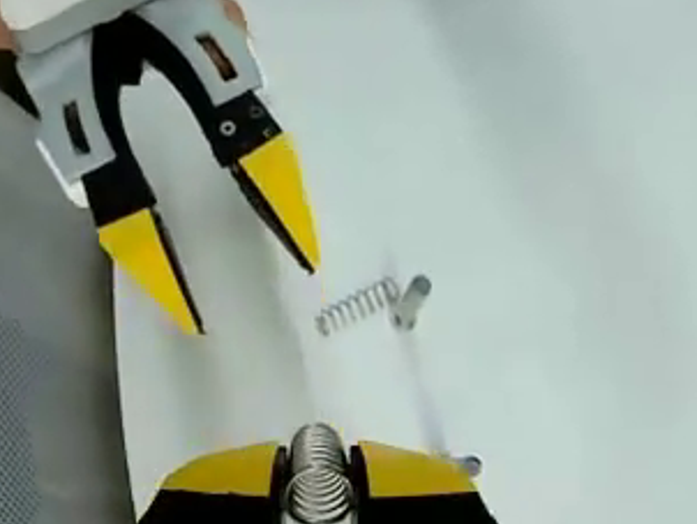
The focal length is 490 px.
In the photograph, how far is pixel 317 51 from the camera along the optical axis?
0.40 metres

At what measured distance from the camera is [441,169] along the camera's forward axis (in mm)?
355

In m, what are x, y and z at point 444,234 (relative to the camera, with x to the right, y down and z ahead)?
(0.066, -0.019, 0.333)

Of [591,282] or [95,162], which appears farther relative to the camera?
[591,282]

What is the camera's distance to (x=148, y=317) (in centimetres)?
29.6

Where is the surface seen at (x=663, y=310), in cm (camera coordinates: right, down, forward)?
(24.2, 4.0, 31.7)

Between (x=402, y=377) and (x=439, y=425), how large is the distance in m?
0.04

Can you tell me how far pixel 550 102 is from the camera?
0.39 metres

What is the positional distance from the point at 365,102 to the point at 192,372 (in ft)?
0.80

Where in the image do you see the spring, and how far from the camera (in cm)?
(317, 474), 10.8 cm

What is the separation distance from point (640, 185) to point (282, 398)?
333mm

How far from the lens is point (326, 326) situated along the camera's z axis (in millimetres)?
301

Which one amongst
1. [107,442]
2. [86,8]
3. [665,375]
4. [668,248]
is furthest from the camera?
[668,248]

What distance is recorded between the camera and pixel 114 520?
0.807ft

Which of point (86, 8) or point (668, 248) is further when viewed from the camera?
point (668, 248)

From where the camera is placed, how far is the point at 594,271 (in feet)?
1.07

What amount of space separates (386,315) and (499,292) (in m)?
0.08

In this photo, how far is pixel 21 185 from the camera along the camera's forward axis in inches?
10.38
